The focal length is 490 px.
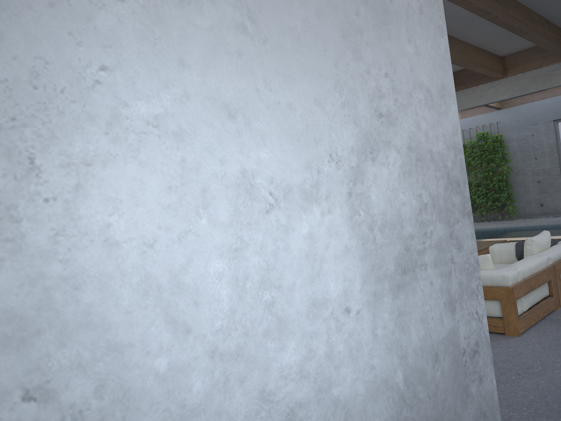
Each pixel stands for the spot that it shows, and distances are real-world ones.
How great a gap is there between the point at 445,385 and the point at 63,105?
1.41 metres

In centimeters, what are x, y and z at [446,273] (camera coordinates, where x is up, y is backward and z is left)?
(-22, -167, -57)

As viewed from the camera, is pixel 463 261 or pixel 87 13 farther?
pixel 463 261

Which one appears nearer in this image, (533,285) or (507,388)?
(507,388)

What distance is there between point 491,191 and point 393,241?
44.2ft

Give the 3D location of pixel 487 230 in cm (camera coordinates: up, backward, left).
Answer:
(-51, -1246, -532)

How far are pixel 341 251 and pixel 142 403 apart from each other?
0.64 meters

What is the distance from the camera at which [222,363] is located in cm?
103

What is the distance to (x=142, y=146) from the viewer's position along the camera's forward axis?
951 mm

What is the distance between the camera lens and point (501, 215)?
541 inches

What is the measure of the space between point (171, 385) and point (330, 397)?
47 cm

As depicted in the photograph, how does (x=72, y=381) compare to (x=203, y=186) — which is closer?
(x=72, y=381)

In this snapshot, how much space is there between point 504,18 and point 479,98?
330 cm

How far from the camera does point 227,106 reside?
3.60 ft

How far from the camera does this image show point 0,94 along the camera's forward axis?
2.59 feet

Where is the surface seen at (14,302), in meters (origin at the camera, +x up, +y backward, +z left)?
(-0.15, -0.78, 0.43)

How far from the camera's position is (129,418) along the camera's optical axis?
2.91 ft

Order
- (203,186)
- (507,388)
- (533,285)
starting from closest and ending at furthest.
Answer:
(203,186)
(507,388)
(533,285)

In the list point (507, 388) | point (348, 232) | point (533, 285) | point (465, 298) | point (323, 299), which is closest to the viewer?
point (323, 299)

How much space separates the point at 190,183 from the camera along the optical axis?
1.02 m

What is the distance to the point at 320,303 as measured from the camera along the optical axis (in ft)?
4.08

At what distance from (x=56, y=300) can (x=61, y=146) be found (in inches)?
10.5

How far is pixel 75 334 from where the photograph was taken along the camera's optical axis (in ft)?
2.74
